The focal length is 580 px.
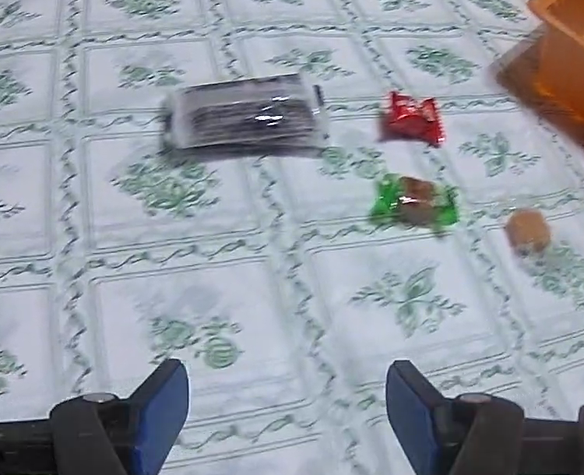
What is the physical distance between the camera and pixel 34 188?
0.909 feet

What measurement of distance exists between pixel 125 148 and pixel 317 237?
0.113m

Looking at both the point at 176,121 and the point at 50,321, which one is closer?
the point at 50,321

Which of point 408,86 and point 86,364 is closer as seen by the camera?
point 86,364

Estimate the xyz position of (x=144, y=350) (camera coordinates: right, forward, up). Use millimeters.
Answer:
(-63, 238, -48)

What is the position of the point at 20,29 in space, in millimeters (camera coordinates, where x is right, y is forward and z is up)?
(-187, 352, 143)

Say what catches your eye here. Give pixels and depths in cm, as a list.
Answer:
- dark snack pack (247, 116): 30.0 cm
- small brown sweet (529, 230): 30.0 cm
- red candy (412, 117): 32.8 cm
- green-wrapped candy (416, 203): 29.1 cm

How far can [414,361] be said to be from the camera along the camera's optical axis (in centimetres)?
25.4

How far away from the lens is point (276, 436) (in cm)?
22.5

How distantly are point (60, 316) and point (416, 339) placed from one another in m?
0.161

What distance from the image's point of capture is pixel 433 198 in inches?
11.62

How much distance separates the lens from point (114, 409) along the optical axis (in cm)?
10.0

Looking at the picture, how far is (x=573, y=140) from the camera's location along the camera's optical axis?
1.212 feet

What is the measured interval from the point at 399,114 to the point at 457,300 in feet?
0.379

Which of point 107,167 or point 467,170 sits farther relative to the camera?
point 467,170

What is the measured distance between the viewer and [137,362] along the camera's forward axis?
9.23 inches

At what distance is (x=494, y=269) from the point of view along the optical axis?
0.292m

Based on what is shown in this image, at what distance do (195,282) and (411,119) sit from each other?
0.520ft
